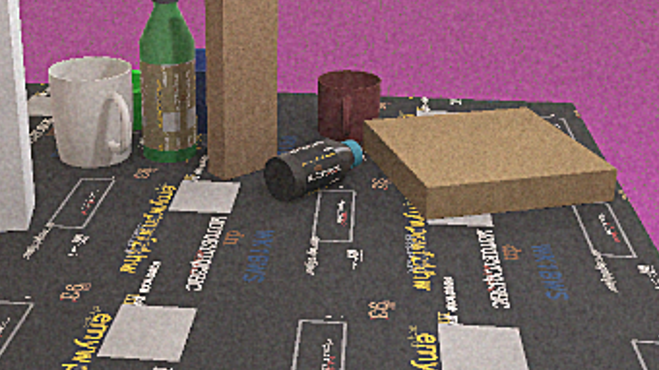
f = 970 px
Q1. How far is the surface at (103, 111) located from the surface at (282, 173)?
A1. 21.6 centimeters

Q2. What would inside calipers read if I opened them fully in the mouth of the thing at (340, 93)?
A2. 7.3 centimeters

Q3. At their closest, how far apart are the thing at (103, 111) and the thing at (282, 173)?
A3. 15.2 centimeters

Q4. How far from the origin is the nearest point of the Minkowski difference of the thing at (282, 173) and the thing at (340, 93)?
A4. 5.7 centimeters

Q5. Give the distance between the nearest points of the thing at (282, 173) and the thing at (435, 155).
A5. 2.7 centimeters

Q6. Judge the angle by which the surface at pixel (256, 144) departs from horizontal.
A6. 90°

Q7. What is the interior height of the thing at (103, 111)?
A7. 9.8 centimeters

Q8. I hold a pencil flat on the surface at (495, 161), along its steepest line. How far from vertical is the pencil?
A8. 90°

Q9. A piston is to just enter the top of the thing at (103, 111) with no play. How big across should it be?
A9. 8.8 centimeters

